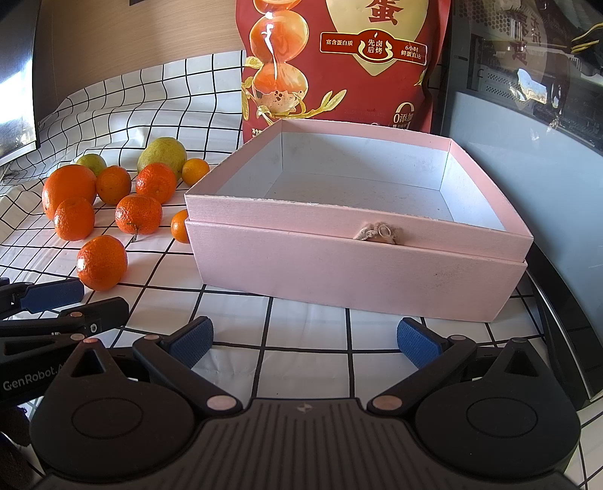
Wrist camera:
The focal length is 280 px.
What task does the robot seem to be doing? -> The robot seems to be reaching toward or handling the pink box on the table.
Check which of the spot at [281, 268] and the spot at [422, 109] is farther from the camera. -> The spot at [422, 109].
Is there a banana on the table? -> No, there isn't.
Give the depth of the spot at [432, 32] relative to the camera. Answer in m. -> About 0.215 m.
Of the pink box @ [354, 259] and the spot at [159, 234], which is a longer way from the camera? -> The spot at [159, 234].
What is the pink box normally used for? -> Holding or storing things
